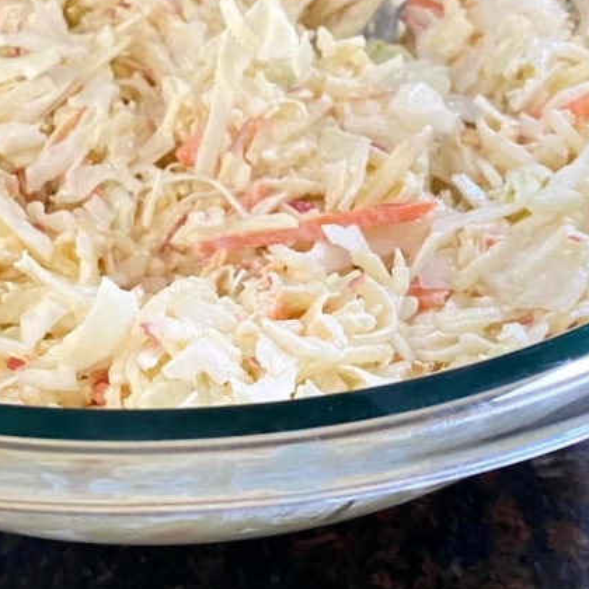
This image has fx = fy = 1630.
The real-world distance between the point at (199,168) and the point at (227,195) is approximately 12 mm.
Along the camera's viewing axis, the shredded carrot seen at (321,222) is 360 mm out.
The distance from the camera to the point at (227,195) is 370 mm.
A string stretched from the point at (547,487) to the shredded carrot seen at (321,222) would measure 79 mm.
